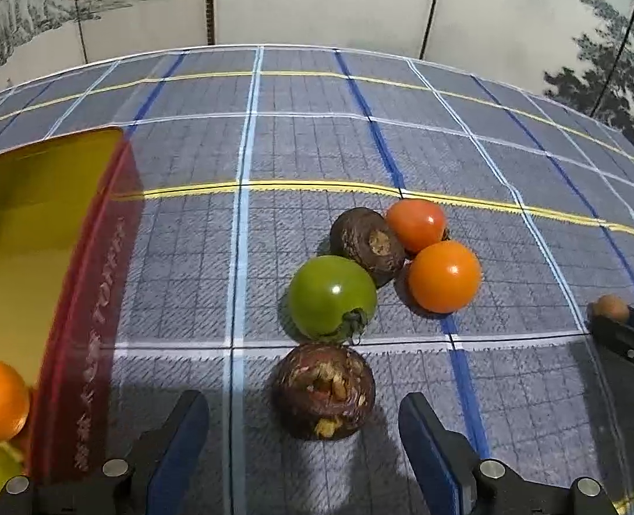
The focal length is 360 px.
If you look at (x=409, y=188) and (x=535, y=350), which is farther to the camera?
(x=409, y=188)

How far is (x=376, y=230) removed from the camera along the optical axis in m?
0.17

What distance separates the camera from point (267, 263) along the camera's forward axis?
0.18m

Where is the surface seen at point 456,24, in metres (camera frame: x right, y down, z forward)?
(0.333, -0.565, 0.675)

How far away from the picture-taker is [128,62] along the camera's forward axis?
1.313 ft

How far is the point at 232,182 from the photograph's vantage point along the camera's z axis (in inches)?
8.79

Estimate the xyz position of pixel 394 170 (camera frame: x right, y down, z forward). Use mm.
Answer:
(56, -64, 251)

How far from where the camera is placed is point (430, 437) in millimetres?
82

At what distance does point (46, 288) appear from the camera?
0.16 metres

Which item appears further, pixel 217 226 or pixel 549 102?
pixel 549 102

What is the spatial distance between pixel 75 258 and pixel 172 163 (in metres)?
0.14

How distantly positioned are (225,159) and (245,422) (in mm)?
179

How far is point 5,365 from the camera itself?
0.339ft

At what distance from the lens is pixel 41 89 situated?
36.1 centimetres

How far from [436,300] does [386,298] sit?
27 mm

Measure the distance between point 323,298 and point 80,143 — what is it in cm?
17.5

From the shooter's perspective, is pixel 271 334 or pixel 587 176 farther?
pixel 587 176

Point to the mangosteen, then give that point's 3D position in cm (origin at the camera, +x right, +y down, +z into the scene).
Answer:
(323, 392), at (0.2, 4.6, 11.6)
